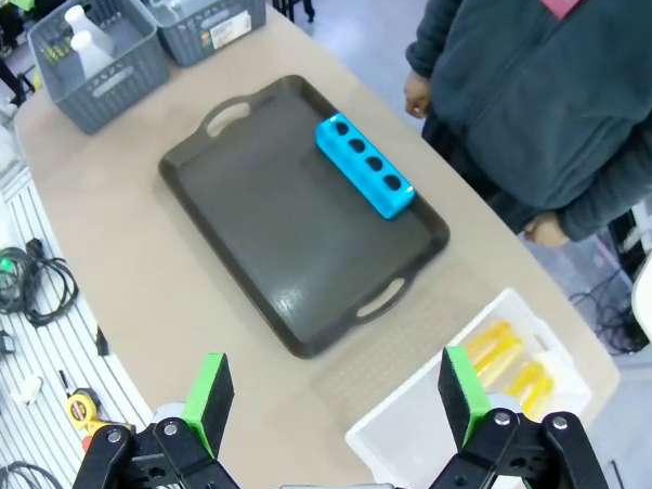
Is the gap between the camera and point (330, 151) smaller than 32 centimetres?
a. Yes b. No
b
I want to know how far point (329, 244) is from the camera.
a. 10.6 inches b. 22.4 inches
b
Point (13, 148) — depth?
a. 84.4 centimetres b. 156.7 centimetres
b
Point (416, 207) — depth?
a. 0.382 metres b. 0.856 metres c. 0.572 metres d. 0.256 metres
c
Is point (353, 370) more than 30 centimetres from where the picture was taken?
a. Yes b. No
a
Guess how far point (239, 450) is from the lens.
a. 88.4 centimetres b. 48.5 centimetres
b
